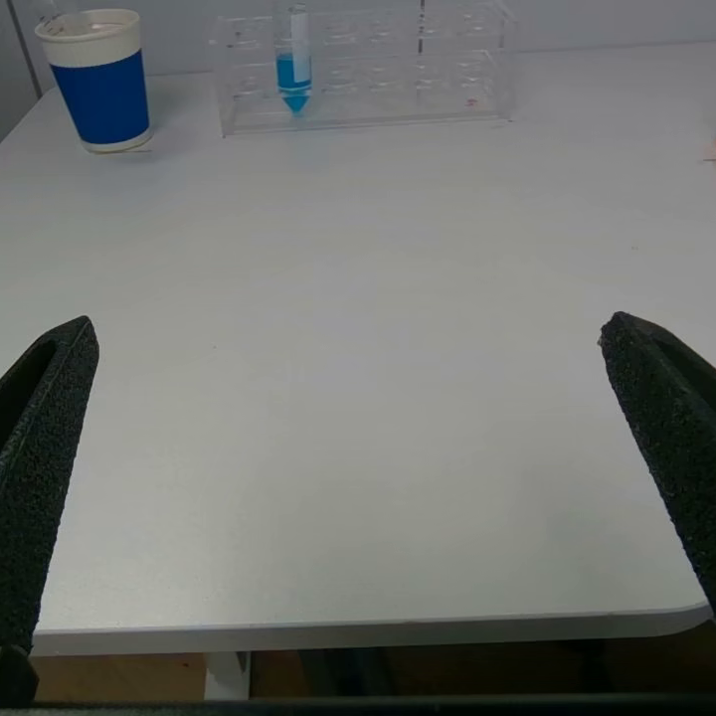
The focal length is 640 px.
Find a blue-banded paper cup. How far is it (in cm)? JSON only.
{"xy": [89, 38], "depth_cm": 45.6}
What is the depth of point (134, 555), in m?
0.239
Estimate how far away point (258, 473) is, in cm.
26.3
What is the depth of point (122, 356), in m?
0.325
